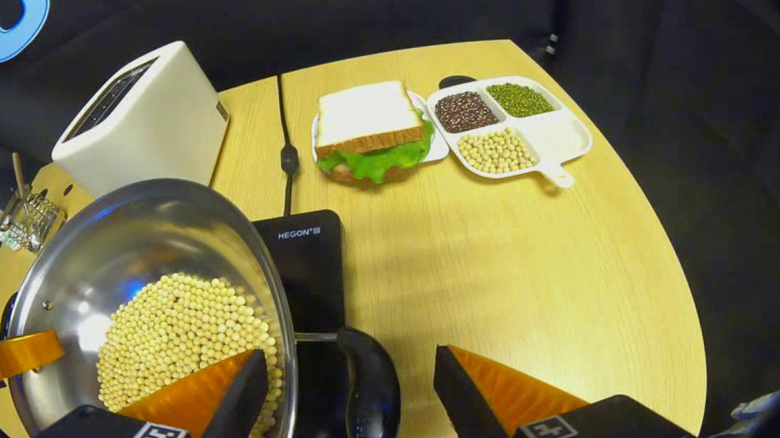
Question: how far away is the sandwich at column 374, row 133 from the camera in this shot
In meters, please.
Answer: 0.292 m

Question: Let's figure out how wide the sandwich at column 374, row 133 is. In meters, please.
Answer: 0.110 m

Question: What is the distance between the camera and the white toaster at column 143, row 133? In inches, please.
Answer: 10.6 in

